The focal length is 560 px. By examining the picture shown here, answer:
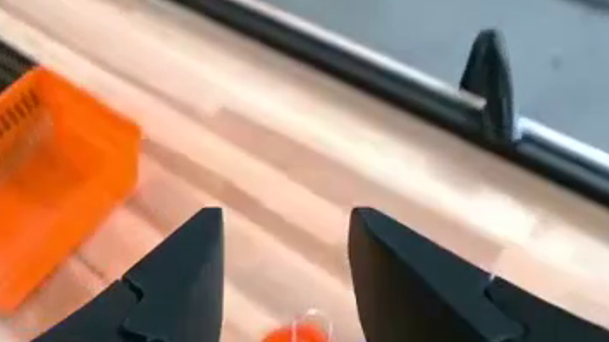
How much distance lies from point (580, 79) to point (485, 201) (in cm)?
113.5

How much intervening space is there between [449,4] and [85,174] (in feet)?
4.338

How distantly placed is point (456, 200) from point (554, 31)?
1.243 m

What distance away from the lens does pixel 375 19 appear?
4.868 feet

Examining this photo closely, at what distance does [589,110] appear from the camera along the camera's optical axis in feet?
4.355

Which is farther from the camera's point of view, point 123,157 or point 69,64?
point 69,64

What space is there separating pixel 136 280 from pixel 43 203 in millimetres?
355

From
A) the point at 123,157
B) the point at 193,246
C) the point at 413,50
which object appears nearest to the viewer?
the point at 193,246

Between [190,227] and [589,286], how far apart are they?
338 millimetres

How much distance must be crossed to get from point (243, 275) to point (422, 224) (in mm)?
123

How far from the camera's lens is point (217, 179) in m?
0.403

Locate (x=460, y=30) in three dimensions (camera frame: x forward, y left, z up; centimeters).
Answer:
(146.4, -39.2, 36.2)

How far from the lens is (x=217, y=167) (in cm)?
40.8

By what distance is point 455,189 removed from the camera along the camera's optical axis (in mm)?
402

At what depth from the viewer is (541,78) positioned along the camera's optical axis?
1.379 meters

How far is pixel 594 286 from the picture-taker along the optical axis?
1.206 feet

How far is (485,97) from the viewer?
419 millimetres

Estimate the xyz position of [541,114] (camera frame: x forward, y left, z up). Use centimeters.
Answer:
(132.1, -52.6, 13.0)

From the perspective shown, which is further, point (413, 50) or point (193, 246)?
point (413, 50)

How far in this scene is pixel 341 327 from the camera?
34.9 cm

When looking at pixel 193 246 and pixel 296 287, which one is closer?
pixel 193 246

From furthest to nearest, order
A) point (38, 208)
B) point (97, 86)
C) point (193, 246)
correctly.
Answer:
point (97, 86), point (38, 208), point (193, 246)

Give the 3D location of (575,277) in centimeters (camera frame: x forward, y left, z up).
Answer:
(37.0, -16.5, -6.5)
